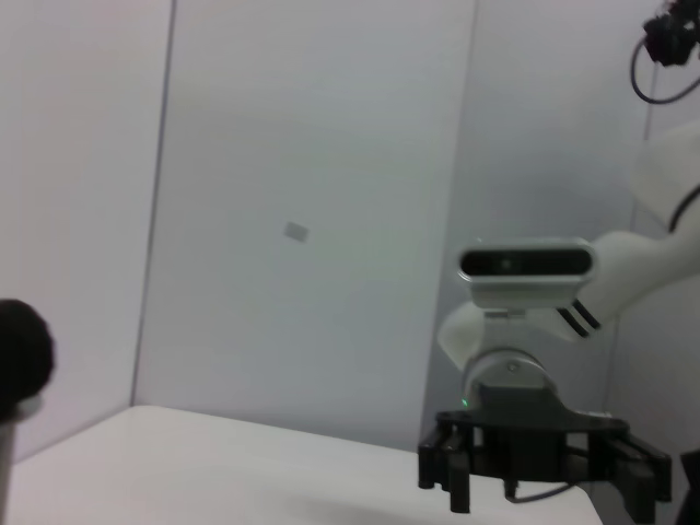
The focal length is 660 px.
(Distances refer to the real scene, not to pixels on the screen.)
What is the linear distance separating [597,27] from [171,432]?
105.9 centimetres

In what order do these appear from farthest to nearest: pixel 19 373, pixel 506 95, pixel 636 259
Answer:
pixel 506 95, pixel 636 259, pixel 19 373

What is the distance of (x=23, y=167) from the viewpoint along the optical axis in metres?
0.582

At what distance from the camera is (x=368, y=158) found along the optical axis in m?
0.896

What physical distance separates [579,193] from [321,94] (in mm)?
638

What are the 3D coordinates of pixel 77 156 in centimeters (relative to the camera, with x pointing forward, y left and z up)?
(65.8, 26.0, 10.7)

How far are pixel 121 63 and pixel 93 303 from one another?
262 millimetres

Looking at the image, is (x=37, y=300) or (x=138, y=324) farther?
(x=138, y=324)

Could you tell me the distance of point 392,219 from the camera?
0.904 m

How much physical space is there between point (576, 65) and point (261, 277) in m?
0.773

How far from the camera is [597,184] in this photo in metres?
1.295

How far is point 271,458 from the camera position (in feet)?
2.542

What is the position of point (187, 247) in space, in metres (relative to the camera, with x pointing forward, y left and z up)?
(0.897, 0.209, 0.024)

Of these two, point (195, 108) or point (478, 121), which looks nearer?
point (195, 108)

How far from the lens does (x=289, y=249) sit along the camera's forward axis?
0.905 metres

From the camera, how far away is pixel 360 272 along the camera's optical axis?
90.9 centimetres

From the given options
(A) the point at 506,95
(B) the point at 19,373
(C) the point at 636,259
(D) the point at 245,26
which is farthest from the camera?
(A) the point at 506,95

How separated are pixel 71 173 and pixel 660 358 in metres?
1.271

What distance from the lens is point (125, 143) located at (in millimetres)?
744

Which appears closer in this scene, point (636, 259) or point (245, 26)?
point (636, 259)

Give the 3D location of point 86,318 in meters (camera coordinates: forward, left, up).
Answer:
(0.740, 0.282, -0.059)

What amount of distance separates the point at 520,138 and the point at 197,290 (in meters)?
0.690

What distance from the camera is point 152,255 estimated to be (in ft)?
2.897
